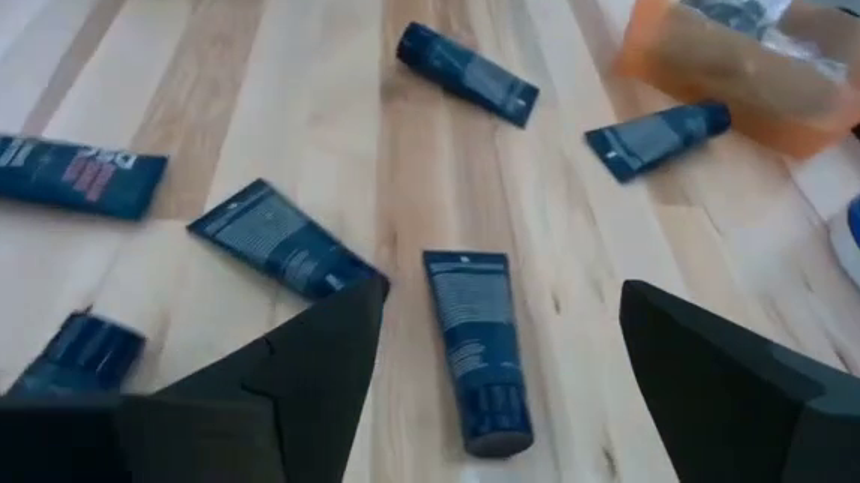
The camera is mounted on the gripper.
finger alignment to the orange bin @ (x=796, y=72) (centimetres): right 22.4 / up 3.0
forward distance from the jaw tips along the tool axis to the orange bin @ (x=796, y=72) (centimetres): 25.2
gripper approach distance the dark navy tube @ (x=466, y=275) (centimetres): 12.1
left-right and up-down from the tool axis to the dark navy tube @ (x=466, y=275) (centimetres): left 0.6 / down 5.8
